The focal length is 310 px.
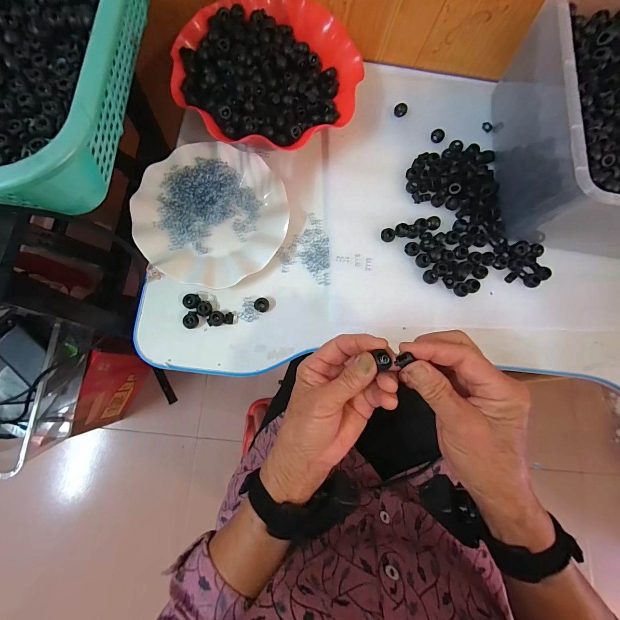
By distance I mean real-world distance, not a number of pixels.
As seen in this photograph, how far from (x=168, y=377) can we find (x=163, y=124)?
27.36 inches

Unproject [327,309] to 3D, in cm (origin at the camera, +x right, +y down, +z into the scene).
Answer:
(1.9, -0.2, 38.7)

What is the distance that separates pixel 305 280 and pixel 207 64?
287 millimetres

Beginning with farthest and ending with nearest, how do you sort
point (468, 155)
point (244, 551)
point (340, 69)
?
point (468, 155) > point (340, 69) > point (244, 551)

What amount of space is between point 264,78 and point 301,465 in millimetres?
444

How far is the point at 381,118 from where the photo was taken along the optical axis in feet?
1.432

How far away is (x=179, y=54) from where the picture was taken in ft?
1.191

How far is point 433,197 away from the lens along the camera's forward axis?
42.0cm

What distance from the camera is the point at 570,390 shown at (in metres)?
1.154

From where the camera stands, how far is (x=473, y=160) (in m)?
0.439

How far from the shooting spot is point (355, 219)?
0.407 metres

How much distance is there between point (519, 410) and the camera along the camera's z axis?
0.232m

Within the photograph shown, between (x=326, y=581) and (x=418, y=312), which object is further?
(x=418, y=312)

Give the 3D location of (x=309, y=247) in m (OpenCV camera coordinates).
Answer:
(-0.002, -0.082, 0.398)

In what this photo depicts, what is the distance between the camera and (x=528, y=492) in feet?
0.779

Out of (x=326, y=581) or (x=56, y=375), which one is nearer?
(x=326, y=581)

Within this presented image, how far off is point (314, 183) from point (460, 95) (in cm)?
26.4

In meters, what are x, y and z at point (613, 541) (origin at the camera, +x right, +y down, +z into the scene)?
(0.964, 0.734, 1.102)

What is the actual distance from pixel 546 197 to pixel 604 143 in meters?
0.137

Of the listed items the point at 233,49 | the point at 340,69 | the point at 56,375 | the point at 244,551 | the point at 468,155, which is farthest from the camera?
the point at 56,375

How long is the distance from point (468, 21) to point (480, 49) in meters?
0.055

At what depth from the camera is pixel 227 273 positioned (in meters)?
0.363

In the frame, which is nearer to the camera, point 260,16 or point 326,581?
point 326,581
